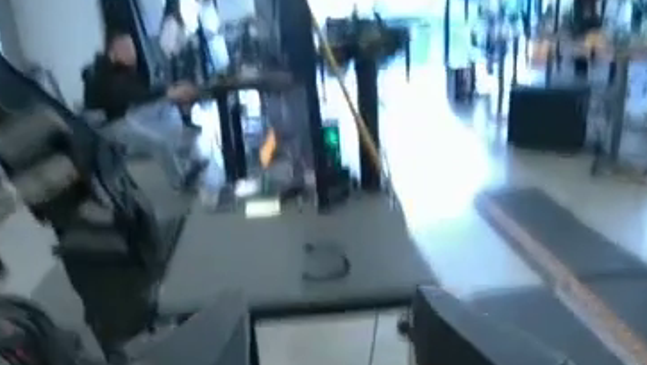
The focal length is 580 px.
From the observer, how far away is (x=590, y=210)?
3772 millimetres

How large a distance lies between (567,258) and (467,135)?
2522 millimetres

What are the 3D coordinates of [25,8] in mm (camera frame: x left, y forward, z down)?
(2730, 5196, -1598)

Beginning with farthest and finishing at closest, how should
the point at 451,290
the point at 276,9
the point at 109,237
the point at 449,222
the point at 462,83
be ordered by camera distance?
the point at 462,83
the point at 449,222
the point at 451,290
the point at 276,9
the point at 109,237

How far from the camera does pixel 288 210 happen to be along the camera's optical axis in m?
1.29

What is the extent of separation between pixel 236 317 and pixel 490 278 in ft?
10.01

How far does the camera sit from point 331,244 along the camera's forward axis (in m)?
1.08

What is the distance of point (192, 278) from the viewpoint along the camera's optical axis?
1.00 metres

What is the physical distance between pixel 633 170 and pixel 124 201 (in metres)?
4.66

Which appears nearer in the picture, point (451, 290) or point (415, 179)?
point (451, 290)

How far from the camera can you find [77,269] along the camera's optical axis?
0.49 meters

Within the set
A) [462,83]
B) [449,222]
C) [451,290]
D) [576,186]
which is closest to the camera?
[451,290]

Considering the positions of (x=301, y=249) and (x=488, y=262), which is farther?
(x=488, y=262)

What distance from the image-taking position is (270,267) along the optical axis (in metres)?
1.02

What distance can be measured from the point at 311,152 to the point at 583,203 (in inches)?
134.18

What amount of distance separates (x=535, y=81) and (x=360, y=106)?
4234mm

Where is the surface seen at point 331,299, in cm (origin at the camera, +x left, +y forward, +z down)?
(-1.2, 91.8, 18.6)

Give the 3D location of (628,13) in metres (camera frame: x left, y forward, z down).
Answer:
(-2.378, 4.759, -1.317)

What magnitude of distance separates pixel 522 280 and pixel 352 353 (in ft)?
3.44

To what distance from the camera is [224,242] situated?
3.723ft

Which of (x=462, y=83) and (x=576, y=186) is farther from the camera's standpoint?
(x=462, y=83)

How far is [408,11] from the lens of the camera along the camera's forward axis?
510.5 cm

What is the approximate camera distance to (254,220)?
1240 mm
